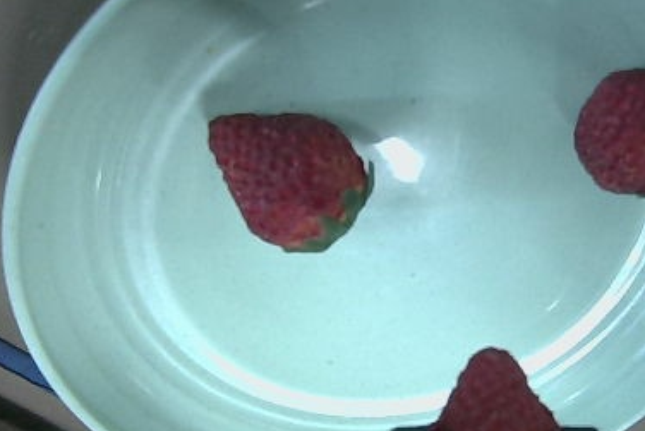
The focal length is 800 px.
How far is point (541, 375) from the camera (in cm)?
26.1
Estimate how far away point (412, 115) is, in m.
0.197
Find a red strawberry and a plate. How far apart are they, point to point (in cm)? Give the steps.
Red strawberry: pixel (295, 174), depth ≈ 17.6 cm
Plate: pixel (440, 7), depth ≈ 17.8 cm
Offset across the image ≈ 4.9 cm
Depth offset = 17.8 − 17.6 = 0.2 cm
Distance = √(offset across the image² + depth offset²) = √(4.9² + 0.2²) = 4.9 cm
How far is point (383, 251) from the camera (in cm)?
22.1
